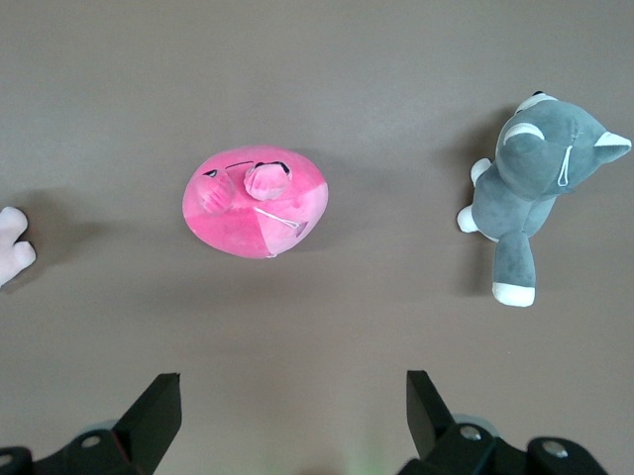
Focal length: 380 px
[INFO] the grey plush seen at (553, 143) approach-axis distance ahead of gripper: 277 millimeters
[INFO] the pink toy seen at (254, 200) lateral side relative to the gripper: left
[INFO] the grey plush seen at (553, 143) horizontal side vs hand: right
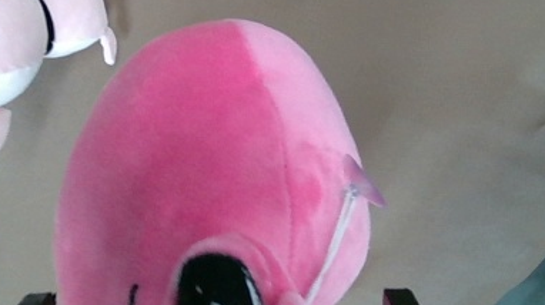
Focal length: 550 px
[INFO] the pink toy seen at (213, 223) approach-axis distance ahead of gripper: 31 millimeters
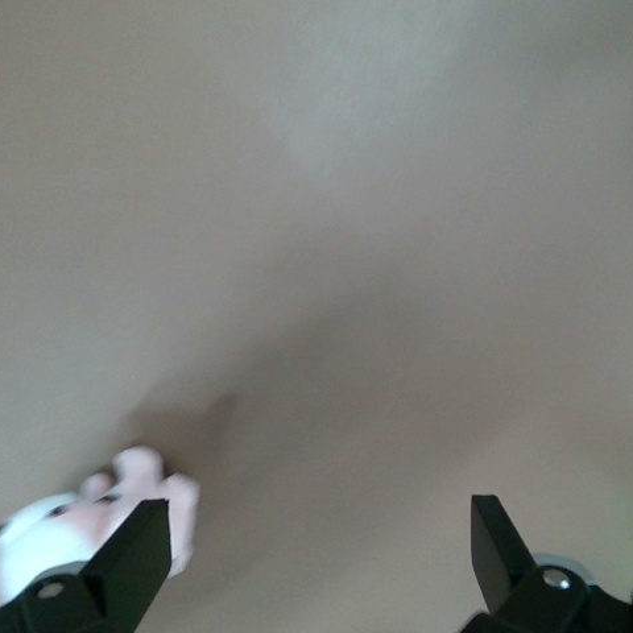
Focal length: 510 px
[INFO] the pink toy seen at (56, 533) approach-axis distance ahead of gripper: 234 millimeters
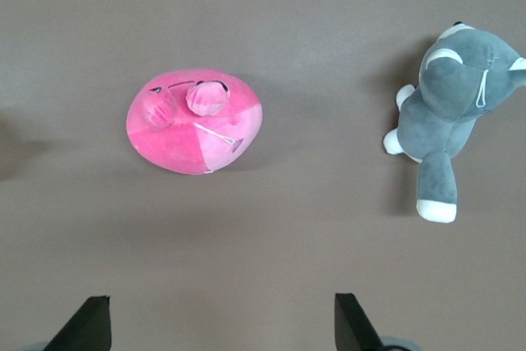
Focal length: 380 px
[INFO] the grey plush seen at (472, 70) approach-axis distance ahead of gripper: 309 millimeters
